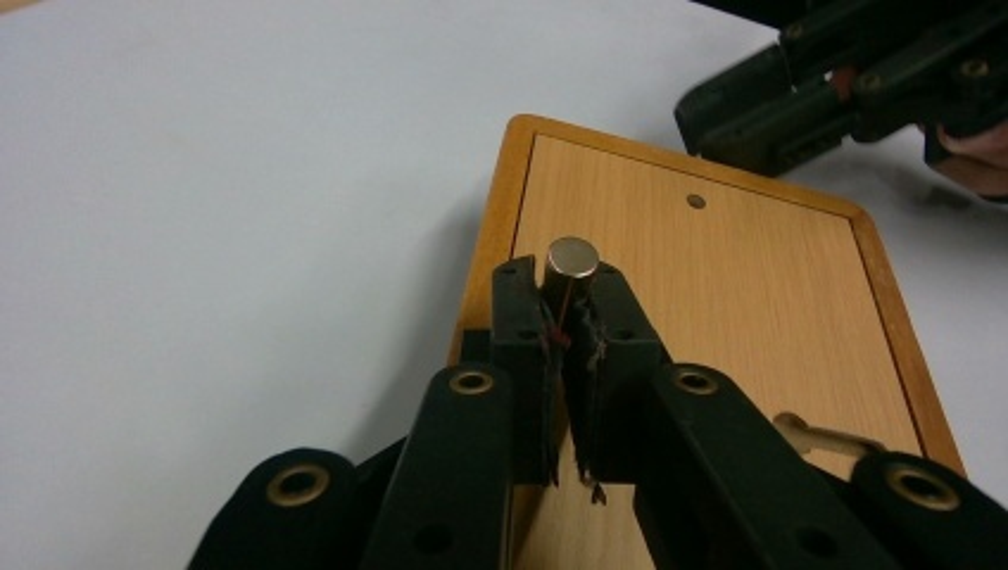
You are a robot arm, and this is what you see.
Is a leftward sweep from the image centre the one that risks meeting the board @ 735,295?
No.

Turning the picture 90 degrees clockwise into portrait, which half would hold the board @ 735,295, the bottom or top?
Bottom.

